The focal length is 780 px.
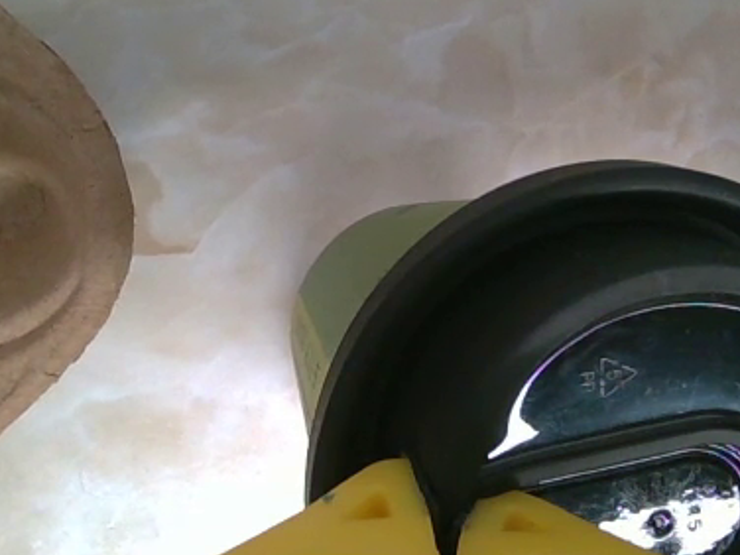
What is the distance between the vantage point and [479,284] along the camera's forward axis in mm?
96

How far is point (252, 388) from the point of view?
0.207 m

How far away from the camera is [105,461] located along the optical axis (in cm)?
20.1

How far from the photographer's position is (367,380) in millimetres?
100

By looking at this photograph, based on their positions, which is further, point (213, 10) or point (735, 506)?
point (213, 10)

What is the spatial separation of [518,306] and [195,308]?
0.127 metres

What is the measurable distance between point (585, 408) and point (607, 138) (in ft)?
0.486

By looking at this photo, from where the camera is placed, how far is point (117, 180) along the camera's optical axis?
0.495 ft

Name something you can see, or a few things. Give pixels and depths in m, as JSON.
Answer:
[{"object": "black lid", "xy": [654, 349], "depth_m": 0.091}]

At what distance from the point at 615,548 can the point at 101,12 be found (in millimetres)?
166

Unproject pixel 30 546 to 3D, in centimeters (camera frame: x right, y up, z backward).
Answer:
(-8.2, -6.5, -20.0)

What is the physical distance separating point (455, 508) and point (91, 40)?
0.149m

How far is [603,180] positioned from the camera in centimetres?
9.6

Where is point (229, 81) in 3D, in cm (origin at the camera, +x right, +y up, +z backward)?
(-3.5, 4.9, -19.4)

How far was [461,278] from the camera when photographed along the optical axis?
0.318ft

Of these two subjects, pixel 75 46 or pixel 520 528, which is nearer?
pixel 520 528

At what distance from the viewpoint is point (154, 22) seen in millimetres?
187

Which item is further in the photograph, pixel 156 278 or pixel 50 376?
pixel 156 278
